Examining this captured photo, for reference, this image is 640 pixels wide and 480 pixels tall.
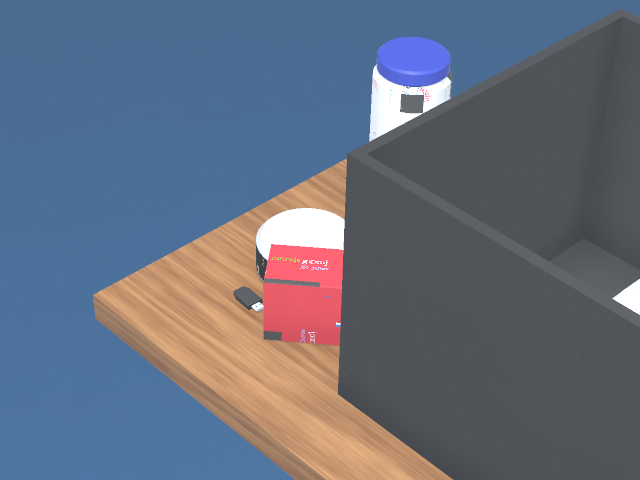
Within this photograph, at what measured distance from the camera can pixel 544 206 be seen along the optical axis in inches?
43.29

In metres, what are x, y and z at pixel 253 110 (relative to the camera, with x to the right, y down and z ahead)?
(-0.144, -0.280, 2.921)

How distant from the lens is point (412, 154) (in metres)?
0.928

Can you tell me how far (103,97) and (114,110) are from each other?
2.36 inches

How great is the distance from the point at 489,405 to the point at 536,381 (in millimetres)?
56

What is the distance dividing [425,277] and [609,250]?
0.332m

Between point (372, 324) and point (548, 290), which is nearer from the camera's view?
point (548, 290)

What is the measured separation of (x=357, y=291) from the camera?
0.947 metres

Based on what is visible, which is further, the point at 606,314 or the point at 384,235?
the point at 384,235

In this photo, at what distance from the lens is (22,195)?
2659 mm

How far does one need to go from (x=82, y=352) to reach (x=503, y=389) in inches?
60.17

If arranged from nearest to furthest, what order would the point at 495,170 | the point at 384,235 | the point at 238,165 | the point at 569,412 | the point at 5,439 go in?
1. the point at 569,412
2. the point at 384,235
3. the point at 495,170
4. the point at 5,439
5. the point at 238,165

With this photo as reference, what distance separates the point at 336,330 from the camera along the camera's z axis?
1.057 meters

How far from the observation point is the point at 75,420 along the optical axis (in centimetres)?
217.8

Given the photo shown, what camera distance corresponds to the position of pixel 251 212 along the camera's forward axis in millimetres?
1204

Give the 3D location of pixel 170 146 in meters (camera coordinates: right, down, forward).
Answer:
(-0.310, -0.194, 2.805)

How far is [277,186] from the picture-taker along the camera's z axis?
270.0cm
